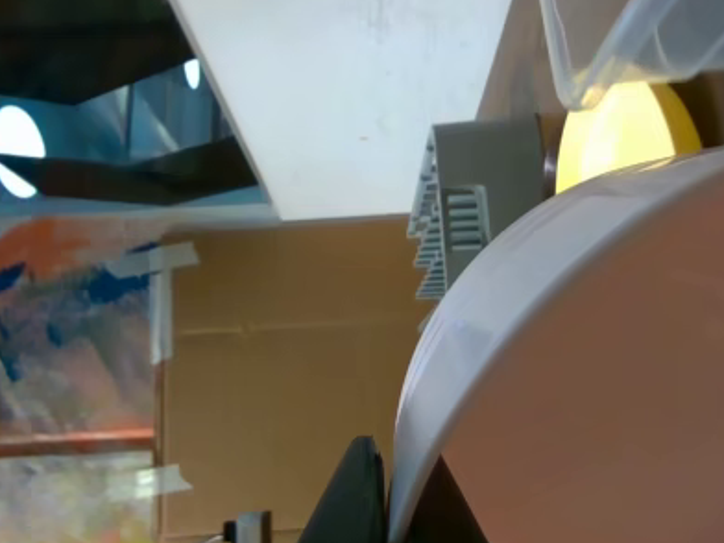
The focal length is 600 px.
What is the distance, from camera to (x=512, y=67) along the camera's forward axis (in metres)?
0.642

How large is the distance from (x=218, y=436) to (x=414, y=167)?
625 mm

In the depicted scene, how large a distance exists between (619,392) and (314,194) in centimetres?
102.5

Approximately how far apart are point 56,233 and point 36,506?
0.537m

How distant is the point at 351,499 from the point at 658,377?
3.35 inches

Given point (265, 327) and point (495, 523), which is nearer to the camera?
point (495, 523)

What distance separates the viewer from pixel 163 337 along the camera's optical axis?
1.200 m

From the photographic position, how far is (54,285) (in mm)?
1240

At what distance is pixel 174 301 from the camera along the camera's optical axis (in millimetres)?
1213

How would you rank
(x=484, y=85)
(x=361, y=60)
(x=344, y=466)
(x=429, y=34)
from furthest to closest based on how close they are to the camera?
(x=484, y=85) → (x=361, y=60) → (x=429, y=34) → (x=344, y=466)

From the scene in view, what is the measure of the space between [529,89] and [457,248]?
18.0 cm

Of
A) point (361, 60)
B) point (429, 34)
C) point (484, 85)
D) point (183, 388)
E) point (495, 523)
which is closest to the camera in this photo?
point (495, 523)

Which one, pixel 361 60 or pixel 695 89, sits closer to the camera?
pixel 695 89

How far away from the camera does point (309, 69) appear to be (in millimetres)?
741

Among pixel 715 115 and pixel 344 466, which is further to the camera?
pixel 715 115

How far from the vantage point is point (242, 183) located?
1222 millimetres

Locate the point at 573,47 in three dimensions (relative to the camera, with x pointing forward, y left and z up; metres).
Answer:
(0.181, -0.065, 0.069)

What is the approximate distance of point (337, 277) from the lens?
47.08 inches

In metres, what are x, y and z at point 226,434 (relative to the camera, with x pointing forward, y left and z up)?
(1.152, 0.257, -0.311)

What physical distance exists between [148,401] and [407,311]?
0.532 meters

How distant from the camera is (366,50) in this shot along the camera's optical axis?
70.7 centimetres

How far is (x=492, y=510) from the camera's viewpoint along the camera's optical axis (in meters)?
0.128

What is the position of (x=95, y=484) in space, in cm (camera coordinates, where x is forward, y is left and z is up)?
(115.3, 50.6, -40.5)
